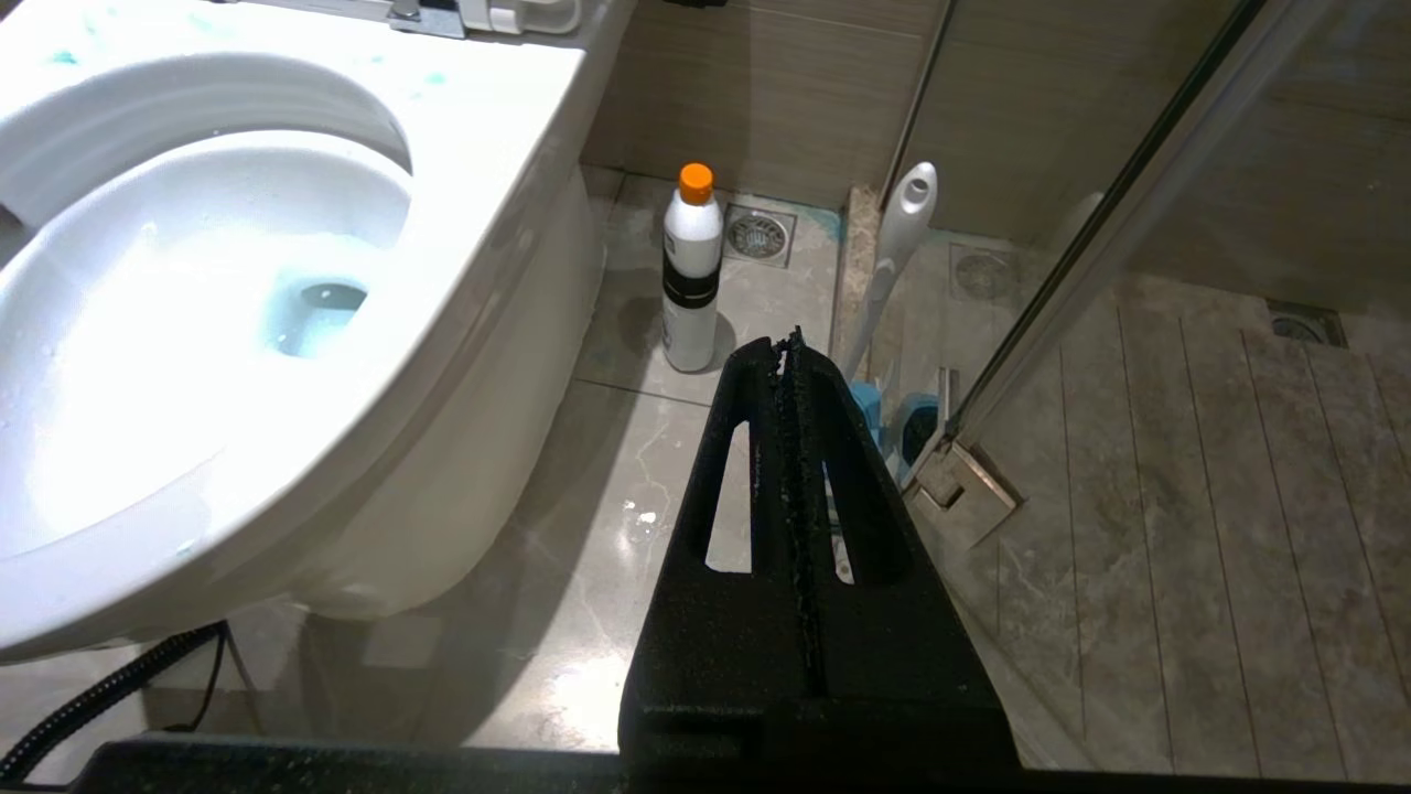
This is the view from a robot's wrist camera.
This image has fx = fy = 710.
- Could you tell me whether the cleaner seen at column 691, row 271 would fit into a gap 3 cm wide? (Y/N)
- N.
